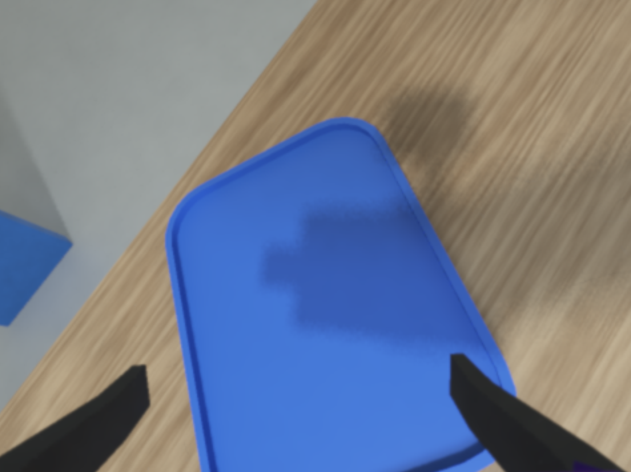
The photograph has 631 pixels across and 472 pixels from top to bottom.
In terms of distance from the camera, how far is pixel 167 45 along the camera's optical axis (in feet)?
5.848

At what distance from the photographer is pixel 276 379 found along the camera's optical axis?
23.2 cm

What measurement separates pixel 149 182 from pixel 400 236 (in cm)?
144.0

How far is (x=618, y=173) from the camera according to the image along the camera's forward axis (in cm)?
21.3

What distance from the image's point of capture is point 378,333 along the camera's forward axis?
22.2cm

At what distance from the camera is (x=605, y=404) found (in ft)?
0.591

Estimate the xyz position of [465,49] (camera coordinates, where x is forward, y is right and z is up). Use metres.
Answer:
(0.274, 0.103, 0.128)

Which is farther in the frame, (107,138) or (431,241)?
(107,138)

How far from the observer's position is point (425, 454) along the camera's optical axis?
194mm

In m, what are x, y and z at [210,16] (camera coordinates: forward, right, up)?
(1.751, -0.457, 0.960)

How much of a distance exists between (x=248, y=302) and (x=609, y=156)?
0.223m

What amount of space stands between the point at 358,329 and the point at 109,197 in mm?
1561

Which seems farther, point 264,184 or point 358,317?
point 264,184

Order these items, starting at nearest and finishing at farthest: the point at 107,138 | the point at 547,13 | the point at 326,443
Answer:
the point at 326,443 → the point at 547,13 → the point at 107,138

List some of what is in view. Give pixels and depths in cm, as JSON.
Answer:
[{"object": "tray", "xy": [322, 318], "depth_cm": 23.6}]

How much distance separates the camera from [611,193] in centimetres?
21.0

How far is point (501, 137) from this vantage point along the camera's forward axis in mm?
242

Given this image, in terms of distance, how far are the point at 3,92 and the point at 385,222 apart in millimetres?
2647
